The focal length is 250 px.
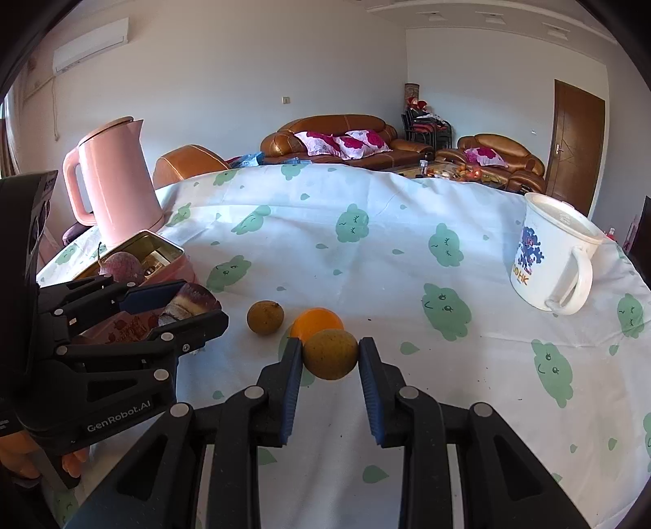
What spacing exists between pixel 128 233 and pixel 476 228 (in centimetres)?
53.5

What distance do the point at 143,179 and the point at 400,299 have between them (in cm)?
45.0

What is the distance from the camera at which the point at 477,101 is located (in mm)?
2583

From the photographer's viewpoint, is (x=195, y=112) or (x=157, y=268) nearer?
(x=157, y=268)

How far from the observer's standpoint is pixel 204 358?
0.169 m

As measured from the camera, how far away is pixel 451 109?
2.968 metres

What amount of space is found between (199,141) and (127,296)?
2560 millimetres

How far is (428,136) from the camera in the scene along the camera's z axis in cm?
309.3

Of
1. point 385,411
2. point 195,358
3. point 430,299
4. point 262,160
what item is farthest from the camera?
point 262,160

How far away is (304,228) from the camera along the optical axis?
1.031 feet

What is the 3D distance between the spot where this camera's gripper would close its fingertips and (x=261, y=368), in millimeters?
65

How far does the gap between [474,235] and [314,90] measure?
3.160 meters

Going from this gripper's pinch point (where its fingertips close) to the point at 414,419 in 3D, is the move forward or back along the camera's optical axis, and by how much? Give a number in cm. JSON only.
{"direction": "back", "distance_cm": 6.6}

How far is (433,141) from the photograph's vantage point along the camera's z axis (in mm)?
3071

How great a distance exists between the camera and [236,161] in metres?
1.368

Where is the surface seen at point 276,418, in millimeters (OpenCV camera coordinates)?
(-16, 44, 69)

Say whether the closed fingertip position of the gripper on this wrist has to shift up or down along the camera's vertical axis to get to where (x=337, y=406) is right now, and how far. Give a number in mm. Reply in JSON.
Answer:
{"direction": "down", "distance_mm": 41}

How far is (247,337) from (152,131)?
2539mm

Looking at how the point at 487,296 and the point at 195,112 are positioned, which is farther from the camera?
the point at 195,112

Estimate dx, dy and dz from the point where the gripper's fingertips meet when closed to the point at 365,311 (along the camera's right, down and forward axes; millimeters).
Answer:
(29, -11, 72)

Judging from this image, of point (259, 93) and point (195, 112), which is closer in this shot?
point (195, 112)

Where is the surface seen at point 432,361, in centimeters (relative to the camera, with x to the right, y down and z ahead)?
(7.3, 5.7, 15.8)

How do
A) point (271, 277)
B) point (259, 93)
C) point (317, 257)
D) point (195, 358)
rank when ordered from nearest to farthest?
point (195, 358)
point (271, 277)
point (317, 257)
point (259, 93)

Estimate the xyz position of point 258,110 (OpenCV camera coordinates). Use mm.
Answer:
(-753, -1842, 2170)

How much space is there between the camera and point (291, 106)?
2368 mm

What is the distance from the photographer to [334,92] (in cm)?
260.1
